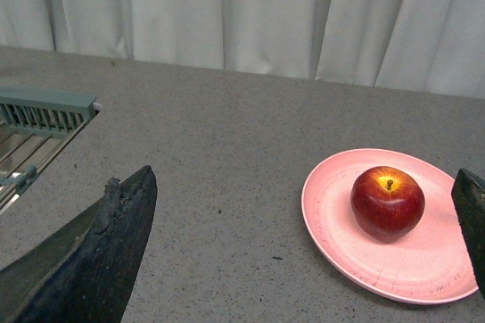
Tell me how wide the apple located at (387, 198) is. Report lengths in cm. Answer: 8.0 centimeters
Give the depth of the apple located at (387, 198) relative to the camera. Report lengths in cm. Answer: 38.7 centimeters
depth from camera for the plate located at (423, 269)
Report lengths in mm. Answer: 394 millimeters
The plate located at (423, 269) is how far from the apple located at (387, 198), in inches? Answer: 3.6 inches
